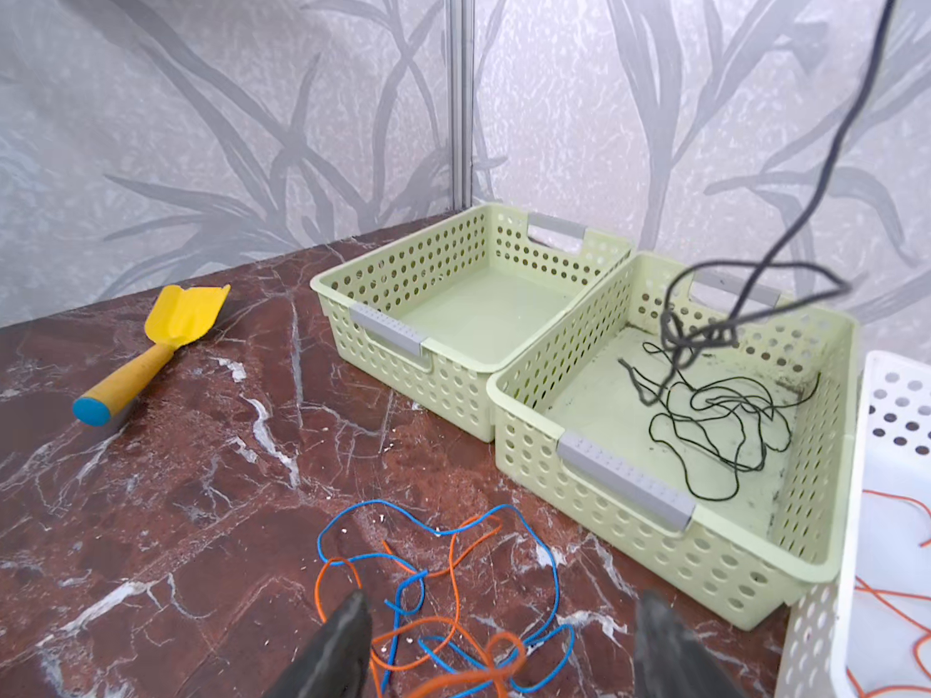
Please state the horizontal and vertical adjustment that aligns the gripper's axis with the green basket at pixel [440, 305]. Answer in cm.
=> left 7.7cm, down 7.8cm
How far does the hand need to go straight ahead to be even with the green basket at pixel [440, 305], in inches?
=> 16.7in
